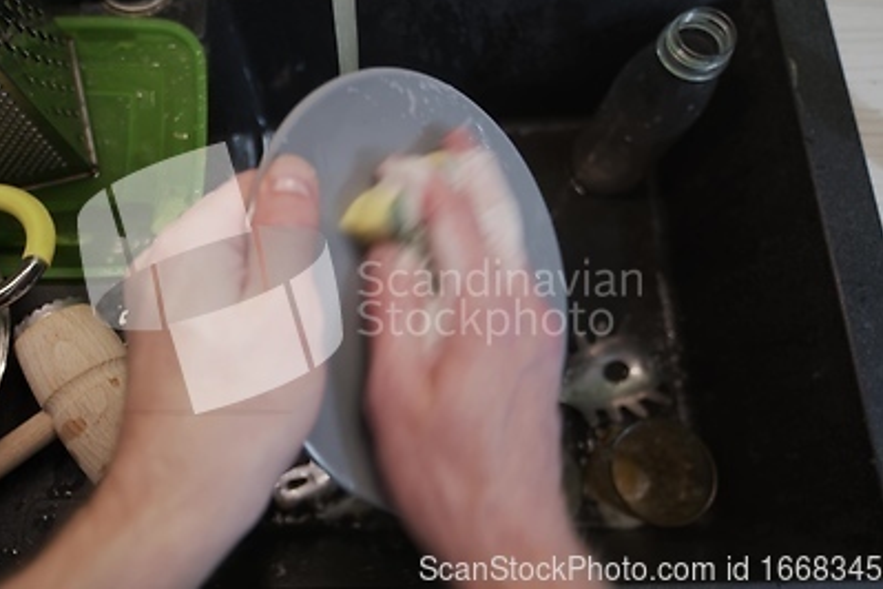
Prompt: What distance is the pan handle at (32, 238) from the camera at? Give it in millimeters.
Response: 628 mm.

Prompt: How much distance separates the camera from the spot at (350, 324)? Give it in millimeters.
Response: 654 mm.

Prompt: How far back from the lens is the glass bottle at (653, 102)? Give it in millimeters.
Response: 741 mm.

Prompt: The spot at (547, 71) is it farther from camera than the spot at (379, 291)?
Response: Yep.

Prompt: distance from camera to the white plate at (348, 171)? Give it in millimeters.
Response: 650 mm.

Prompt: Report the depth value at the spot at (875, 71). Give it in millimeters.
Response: 699 mm.

